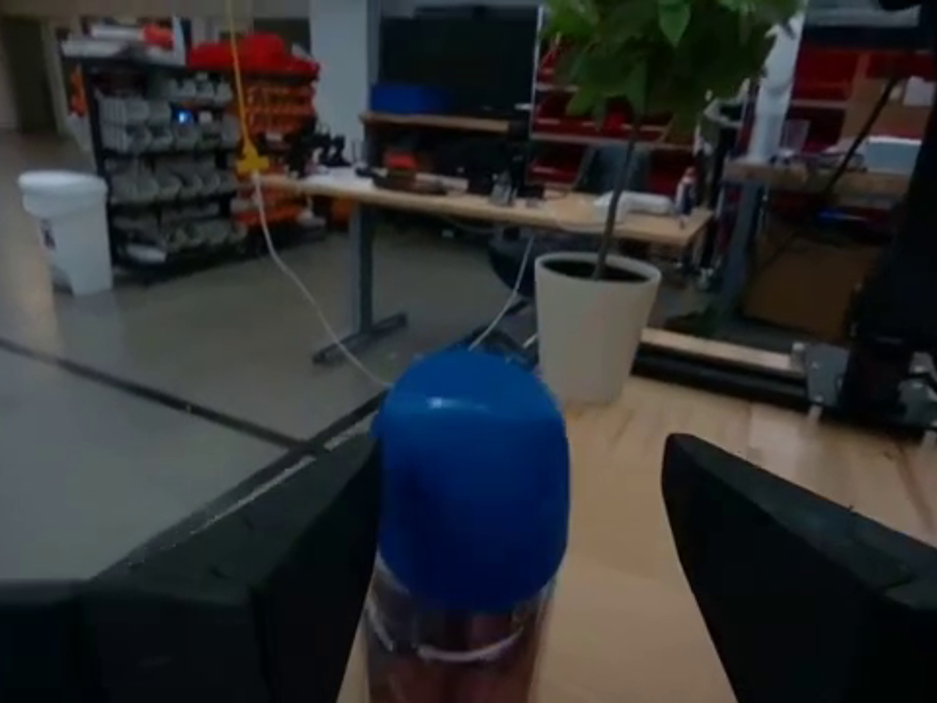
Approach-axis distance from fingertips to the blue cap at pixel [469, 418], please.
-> 8 mm
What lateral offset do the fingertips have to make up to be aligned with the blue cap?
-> 11 mm left
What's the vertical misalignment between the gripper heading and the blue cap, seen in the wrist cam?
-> 6 mm up
